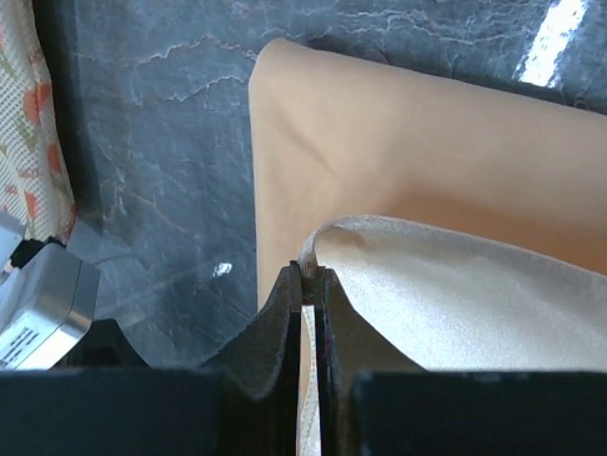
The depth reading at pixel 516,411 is 3.3 cm.
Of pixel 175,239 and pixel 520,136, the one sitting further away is pixel 175,239.
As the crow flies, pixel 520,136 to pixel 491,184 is 1.5 cm.
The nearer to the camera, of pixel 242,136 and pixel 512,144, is pixel 512,144.
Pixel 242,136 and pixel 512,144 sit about 12.4 cm from each other.
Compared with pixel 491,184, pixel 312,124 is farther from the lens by 2.6 cm.
